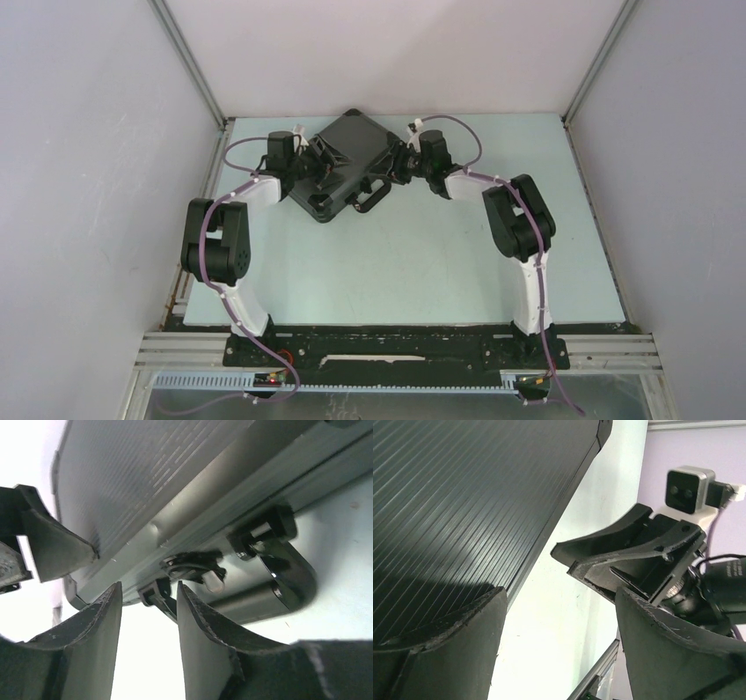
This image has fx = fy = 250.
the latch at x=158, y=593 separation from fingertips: 78 millimetres
